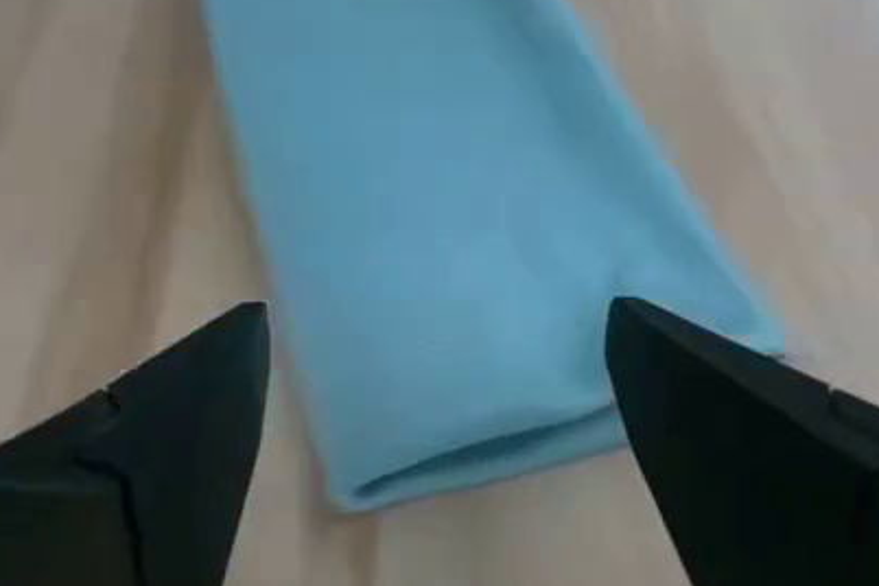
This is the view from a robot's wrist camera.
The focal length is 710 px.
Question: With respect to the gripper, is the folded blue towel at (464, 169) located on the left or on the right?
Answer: right

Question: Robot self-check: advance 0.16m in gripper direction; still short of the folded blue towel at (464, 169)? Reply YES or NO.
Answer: NO

